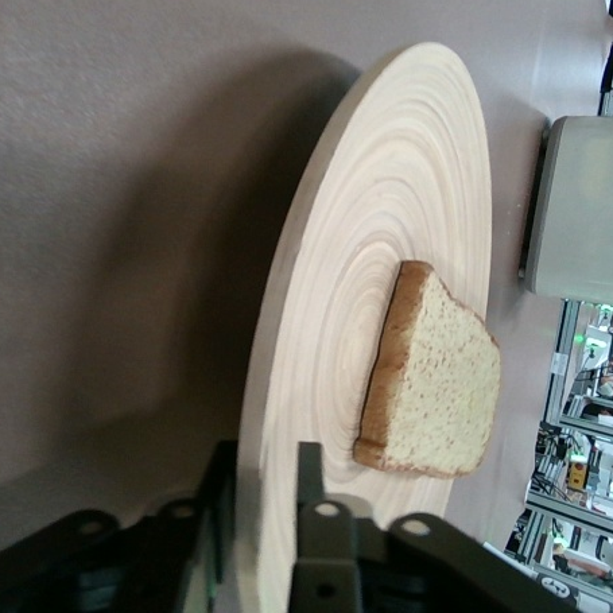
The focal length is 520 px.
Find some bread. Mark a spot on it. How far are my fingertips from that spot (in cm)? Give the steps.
Where the fingertips would meet: pixel (269, 492), depth ≈ 16.4 cm
Bread: pixel (427, 416), depth ≈ 30.5 cm
Forward = object depth − fingertip depth = 30.5 − 16.4 = 14.1 cm
Right of the fingertips ≈ 8.4 cm
Down from the fingertips ≈ 0.9 cm
Straight-line distance = √(forward² + right² + down²) = √(14.1² + 8.4² + 0.9²) = 16.4 cm
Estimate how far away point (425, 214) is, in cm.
29.5
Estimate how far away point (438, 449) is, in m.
0.323
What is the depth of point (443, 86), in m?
0.243
